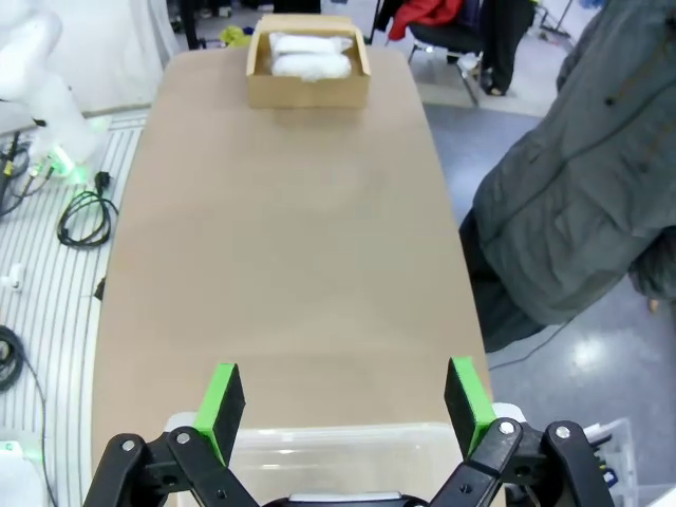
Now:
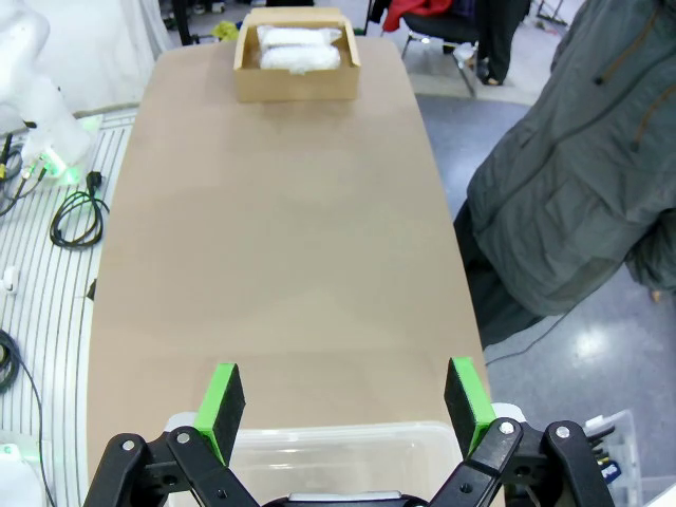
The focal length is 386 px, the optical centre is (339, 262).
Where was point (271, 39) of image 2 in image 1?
[283, 46]
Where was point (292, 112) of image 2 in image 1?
[301, 119]
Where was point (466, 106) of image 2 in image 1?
[468, 115]
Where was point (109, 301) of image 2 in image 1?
[116, 301]
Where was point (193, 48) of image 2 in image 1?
[203, 52]
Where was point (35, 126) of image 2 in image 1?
[44, 124]
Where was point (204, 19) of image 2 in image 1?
[210, 23]
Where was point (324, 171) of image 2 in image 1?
[333, 178]
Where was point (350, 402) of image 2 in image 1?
[356, 405]
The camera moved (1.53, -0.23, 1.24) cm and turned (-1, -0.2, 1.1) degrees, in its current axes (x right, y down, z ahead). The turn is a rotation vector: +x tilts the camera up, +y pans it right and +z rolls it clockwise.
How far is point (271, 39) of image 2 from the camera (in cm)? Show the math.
Match in image 1: (283, 46)
Lens distortion: too large to triangulate
Estimated depth ≈ 71.0 cm
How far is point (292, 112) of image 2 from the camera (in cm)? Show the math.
Match in image 1: (301, 119)
Lens distortion: too large to triangulate
Estimated depth ≈ 72.2 cm
